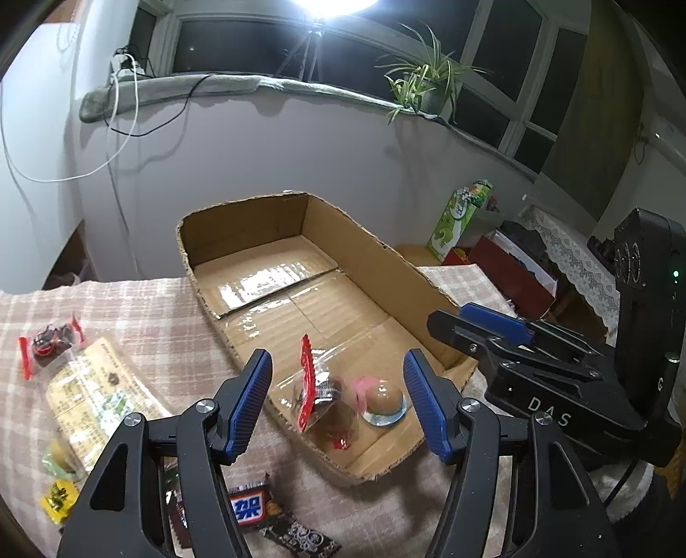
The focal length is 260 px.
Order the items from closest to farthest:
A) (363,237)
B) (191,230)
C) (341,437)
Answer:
1. (341,437)
2. (191,230)
3. (363,237)

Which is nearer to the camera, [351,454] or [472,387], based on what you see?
[351,454]

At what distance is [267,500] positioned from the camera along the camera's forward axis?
0.11 metres

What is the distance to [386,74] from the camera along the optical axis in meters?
0.51

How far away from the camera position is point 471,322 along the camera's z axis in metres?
0.13

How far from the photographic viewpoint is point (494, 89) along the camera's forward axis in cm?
115.3

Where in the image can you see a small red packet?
[49, 344]

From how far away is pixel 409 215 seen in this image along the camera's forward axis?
79.1 cm

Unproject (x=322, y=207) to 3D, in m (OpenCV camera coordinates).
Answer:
(-0.018, -0.090, 0.295)

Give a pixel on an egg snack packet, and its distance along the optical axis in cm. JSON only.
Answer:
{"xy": [382, 401], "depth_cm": 17.9}

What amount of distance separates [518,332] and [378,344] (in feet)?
0.41

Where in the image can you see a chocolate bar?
(251, 507)

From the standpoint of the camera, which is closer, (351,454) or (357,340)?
(351,454)

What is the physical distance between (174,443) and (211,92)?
0.58m

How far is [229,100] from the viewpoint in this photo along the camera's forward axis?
408mm

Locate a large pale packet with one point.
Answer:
[99,399]

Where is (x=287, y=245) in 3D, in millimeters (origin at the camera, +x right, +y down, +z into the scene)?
(-61, -48, 310)

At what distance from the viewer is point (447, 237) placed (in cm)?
82.1

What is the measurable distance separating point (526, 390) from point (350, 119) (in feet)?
2.03

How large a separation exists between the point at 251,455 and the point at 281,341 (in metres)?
0.10

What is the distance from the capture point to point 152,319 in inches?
7.62

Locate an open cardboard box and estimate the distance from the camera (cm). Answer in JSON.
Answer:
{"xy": [377, 253], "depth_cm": 26.1}
